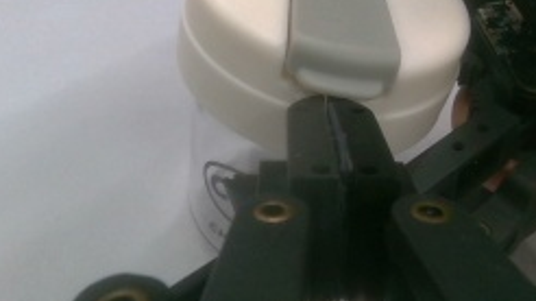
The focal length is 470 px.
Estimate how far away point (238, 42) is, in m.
0.114
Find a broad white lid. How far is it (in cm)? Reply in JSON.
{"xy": [242, 81], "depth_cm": 10.6}
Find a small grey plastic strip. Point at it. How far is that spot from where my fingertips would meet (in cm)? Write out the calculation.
Where the fingertips would meet: pixel (319, 138), depth ≈ 11.4 cm
Small grey plastic strip: pixel (345, 49), depth ≈ 9.3 cm
Forward = object depth - fingertip depth = 9.3 - 11.4 = -2.1 cm
Right of the fingertips ≈ 0.3 cm
Down from the fingertips ≈ -1.9 cm
Distance = √(forward² + right² + down²) = √((-2.1)² + 0.3² + (-1.9)²) = 2.8 cm
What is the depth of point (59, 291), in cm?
17.2
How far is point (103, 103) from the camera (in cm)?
24.3
